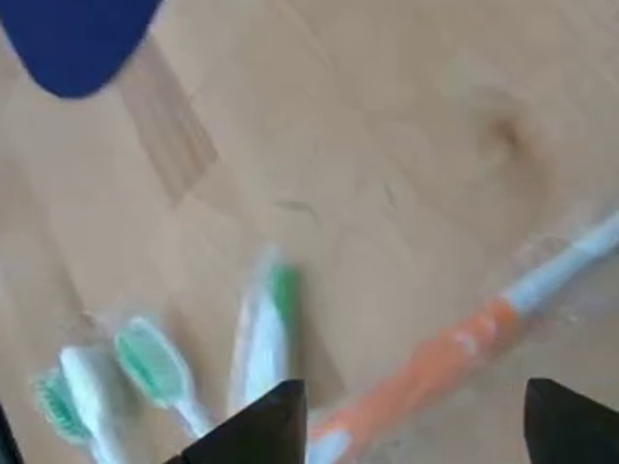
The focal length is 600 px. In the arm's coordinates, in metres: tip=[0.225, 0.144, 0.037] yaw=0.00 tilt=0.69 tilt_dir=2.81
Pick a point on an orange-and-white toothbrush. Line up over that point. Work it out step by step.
Orange-and-white toothbrush: at (557, 281)
Going straight down, the gripper lands at: (487, 368)
Gap right in the image ≈ 0.014 m
Gap up in the image ≈ 0.021 m
Image right, in the arm's axes = (cos(yaw), sin(yaw)) = (cos(0.00), sin(0.00)) = (1.000, 0.000)
Image up, in the arm's axes = (-sin(yaw), cos(yaw)) = (0.000, 1.000)
Move = gap right × image right + gap up × image up = 0.014 × (1.000, 0.000) + 0.021 × (0.000, 1.000) = (0.014, 0.021) m
New position = tip + move = (0.225, 0.144) + (0.014, 0.021) = (0.239, 0.165) m
Distance to move = √(0.014² + 0.021²) = 0.025 m
Lined up before moving (within 0.02 m)? 0.025 ≥ 0.02, so no
